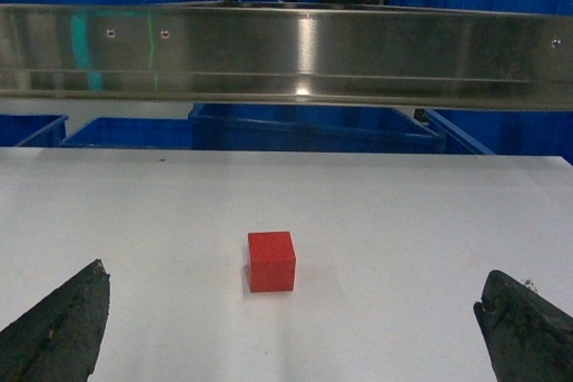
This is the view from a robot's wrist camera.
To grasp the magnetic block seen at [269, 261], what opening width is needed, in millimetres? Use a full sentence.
The span of the magnetic block seen at [269, 261] from edge to edge is 37 millimetres.
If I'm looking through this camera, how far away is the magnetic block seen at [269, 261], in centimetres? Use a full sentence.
From the viewpoint of this photo, the magnetic block seen at [269, 261] is 34.9 centimetres away.
